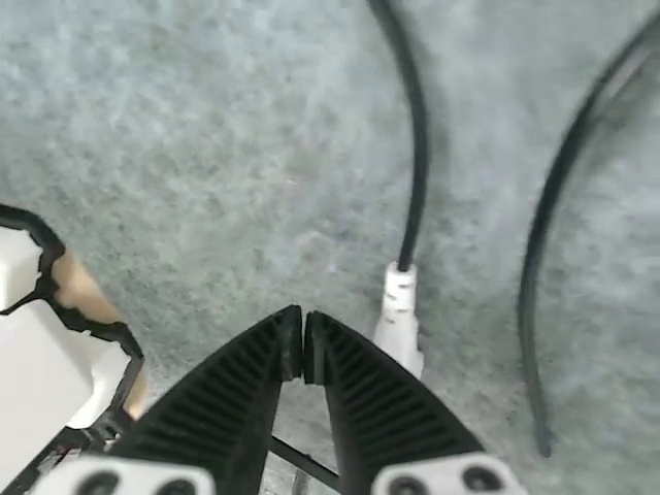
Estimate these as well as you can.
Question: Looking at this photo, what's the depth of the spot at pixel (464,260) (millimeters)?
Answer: 121

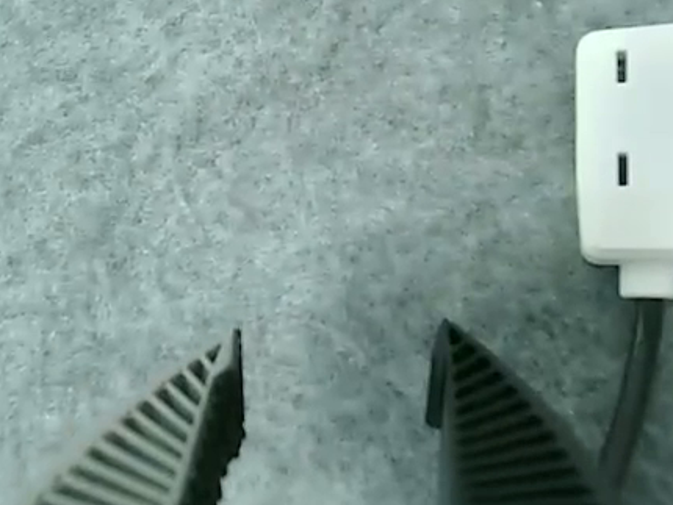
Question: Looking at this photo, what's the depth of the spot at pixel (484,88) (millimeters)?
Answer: 180

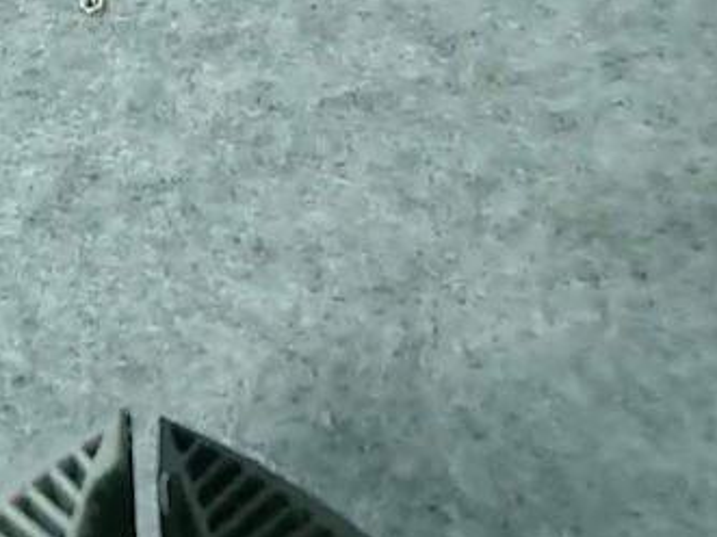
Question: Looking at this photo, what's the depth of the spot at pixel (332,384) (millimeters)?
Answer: 183

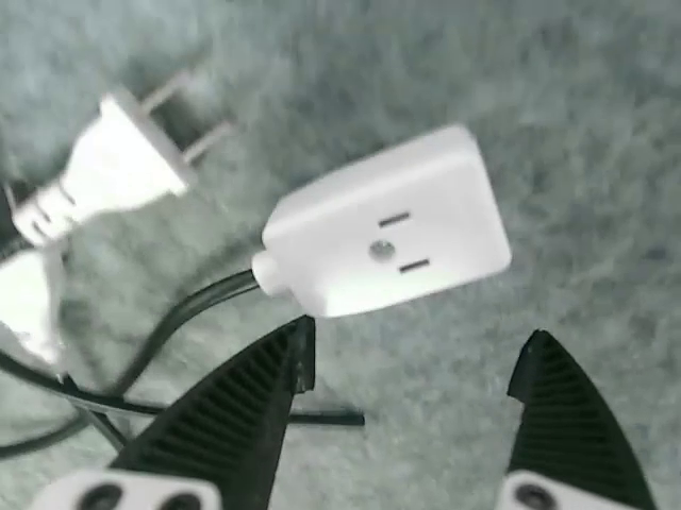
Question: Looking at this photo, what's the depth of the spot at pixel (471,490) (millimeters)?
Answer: 172

